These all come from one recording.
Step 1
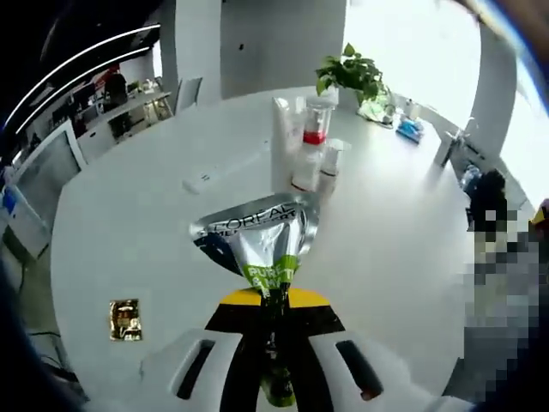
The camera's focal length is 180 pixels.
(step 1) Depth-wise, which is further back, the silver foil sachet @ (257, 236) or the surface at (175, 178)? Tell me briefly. The surface at (175, 178).
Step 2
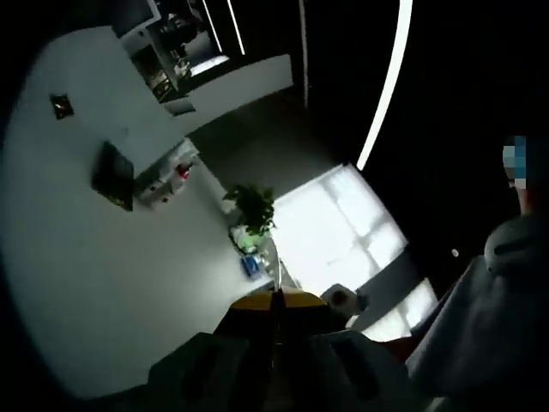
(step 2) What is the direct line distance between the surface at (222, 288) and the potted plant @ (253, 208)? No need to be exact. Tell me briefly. It comes to 0.70 m.
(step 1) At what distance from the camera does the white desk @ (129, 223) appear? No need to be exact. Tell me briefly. Roughly 0.27 m from the viewpoint.
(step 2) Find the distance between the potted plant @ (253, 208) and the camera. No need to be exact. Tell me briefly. Approximately 1.20 m.
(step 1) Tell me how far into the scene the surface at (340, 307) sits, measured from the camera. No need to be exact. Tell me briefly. 0.20 m, roughly.
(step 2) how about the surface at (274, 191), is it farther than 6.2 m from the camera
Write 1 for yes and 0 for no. 0
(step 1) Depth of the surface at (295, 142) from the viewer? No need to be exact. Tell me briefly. Looks like 0.21 m.
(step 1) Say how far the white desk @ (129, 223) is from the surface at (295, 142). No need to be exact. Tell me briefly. Estimated: 0.34 m.
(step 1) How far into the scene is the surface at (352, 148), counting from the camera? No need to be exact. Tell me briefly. It's roughly 0.49 m from the lens.
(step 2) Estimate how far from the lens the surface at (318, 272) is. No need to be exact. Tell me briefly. Close to 2.40 m.
